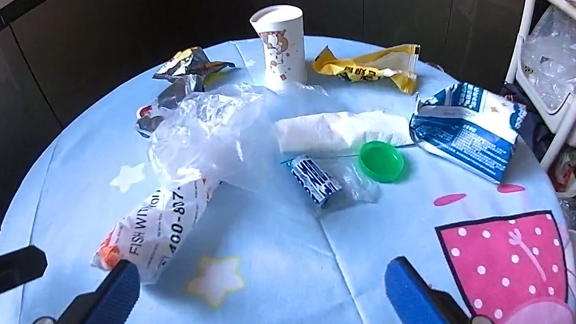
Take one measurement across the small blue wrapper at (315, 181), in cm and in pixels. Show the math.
Actual size ≈ 4.0 cm
Edges: (293, 158), (330, 197)
Size in the image = √((330 - 293)² + (197 - 158)²) = 54 px
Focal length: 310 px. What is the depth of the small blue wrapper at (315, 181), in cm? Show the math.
Depth = focal length × actual size / size in the image = 310 × 4.0 / 54 = 23.0 cm
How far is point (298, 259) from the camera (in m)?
0.19
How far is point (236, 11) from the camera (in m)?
0.96
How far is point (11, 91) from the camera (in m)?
0.42
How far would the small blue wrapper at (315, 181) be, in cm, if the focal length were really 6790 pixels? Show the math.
Depth = focal length × actual size / size in the image = 6790 × 4.0 / 54 = 503.0 cm
